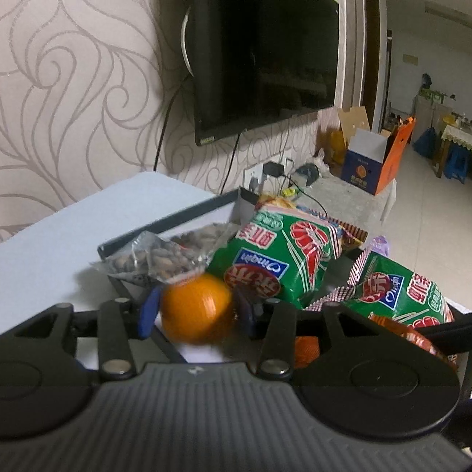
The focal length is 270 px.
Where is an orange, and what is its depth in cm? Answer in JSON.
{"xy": [197, 313], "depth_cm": 12.4}
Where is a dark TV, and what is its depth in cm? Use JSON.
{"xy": [264, 59], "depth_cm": 59.8}
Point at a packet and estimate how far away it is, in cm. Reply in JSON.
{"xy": [280, 254], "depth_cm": 16.5}
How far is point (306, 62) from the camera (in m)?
0.76
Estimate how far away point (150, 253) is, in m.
0.17
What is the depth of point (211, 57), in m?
0.48
